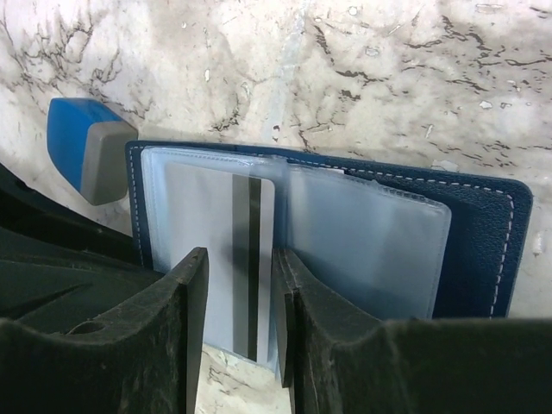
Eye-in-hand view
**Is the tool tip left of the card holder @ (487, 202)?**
yes

